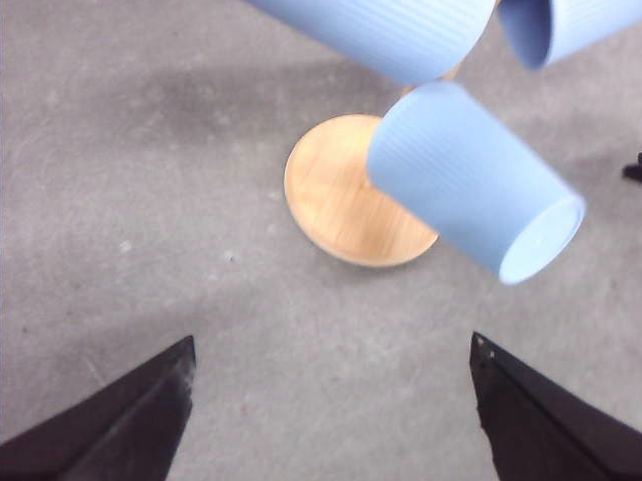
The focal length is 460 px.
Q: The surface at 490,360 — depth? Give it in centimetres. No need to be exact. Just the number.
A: 11
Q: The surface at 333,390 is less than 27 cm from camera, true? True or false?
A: False.
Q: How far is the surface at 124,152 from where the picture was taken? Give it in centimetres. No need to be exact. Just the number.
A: 39
